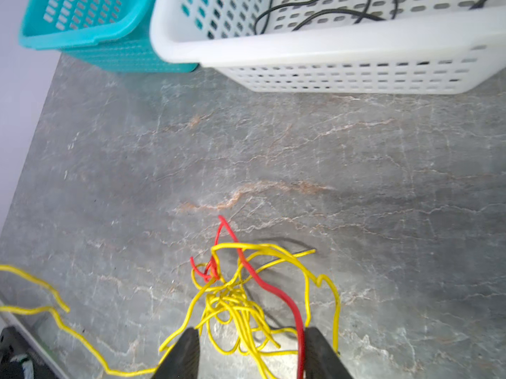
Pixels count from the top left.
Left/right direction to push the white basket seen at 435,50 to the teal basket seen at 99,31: left.
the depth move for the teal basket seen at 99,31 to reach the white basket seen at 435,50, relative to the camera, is closer
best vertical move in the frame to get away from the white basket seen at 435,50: down
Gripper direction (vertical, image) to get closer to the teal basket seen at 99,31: up.
